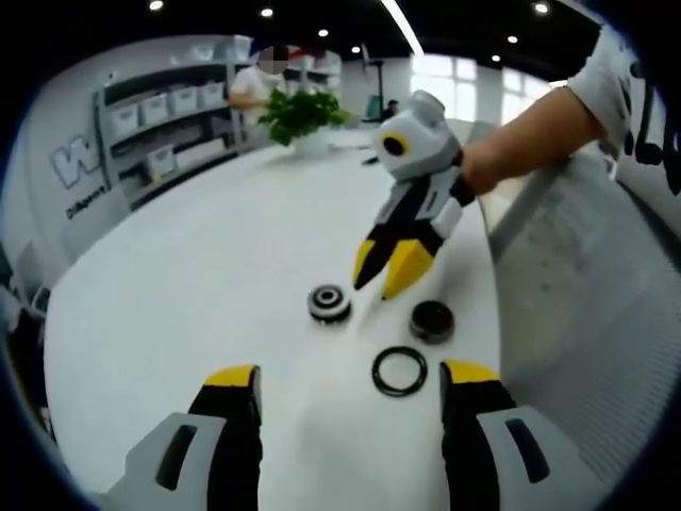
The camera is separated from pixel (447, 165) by eighteen centimetres.
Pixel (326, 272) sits twenty-eight centimetres from the camera.
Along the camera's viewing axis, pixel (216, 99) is one hundred fifty-five centimetres out.
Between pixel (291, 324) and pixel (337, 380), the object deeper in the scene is pixel (291, 324).
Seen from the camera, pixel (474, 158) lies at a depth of twenty centimetres.
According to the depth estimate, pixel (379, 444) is twelve centimetres from the camera.
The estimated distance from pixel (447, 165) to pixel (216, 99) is two hundred forty-eight centimetres.
